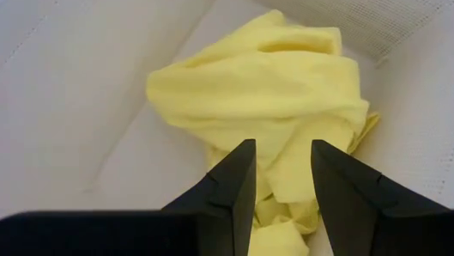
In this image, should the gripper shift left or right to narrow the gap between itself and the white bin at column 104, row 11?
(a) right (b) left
b
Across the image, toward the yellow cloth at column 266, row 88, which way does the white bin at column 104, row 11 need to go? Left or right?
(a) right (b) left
a
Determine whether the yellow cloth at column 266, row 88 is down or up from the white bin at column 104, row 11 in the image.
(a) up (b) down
b
